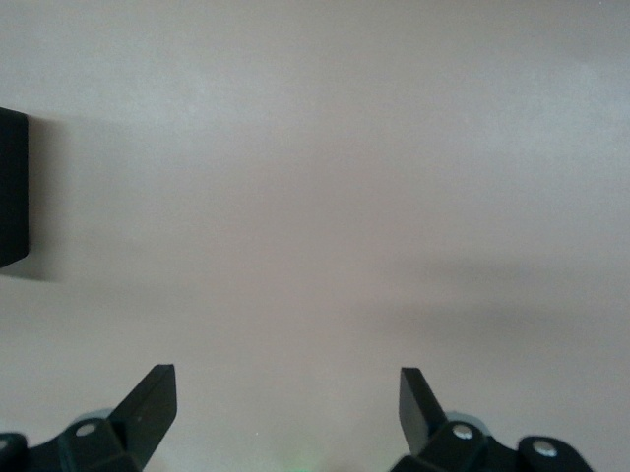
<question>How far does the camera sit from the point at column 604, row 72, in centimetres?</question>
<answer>about 51.4 centimetres</answer>
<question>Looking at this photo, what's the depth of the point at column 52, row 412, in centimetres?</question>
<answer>about 65.2 centimetres</answer>
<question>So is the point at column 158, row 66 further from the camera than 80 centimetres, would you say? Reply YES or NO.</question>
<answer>NO</answer>
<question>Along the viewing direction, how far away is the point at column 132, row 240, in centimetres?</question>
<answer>about 58.7 centimetres</answer>
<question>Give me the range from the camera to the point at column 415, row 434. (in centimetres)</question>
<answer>about 12.7 centimetres</answer>
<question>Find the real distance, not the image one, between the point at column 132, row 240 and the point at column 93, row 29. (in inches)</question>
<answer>about 12.0 inches</answer>
